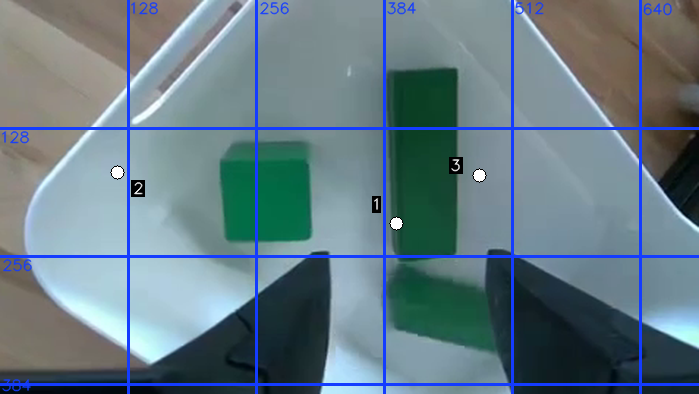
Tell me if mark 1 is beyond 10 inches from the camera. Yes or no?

no

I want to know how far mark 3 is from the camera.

Around 8.2 inches.

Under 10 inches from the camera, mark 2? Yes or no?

yes

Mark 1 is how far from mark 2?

About 4.4 inches apart.

